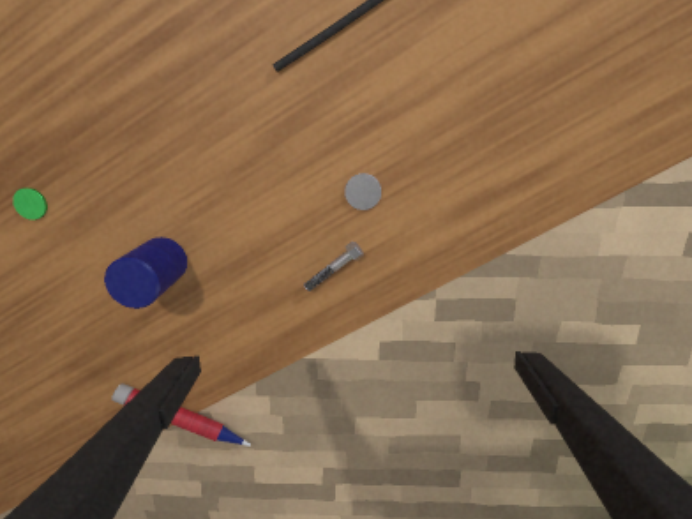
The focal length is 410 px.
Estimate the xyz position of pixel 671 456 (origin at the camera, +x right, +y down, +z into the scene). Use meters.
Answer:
(0.216, 0.130, 0.279)

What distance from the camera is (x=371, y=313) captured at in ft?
0.82

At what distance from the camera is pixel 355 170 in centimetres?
22.1

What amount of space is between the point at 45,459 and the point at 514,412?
322 mm

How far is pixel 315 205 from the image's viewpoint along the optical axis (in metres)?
0.23

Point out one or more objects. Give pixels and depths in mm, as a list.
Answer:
- marker [188, 419]: 269 mm
- cylinder [145, 272]: 205 mm
- coin [362, 191]: 223 mm
- bolt [334, 265]: 232 mm

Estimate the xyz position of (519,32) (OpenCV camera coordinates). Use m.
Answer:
(0.085, -0.112, 0.195)

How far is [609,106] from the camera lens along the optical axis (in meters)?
0.21

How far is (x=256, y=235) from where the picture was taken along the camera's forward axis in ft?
0.77

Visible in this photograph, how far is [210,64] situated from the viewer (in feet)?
0.67

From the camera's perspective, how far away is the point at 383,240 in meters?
0.23

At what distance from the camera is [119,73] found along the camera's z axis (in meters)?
0.21

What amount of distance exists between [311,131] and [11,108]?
6.29 inches
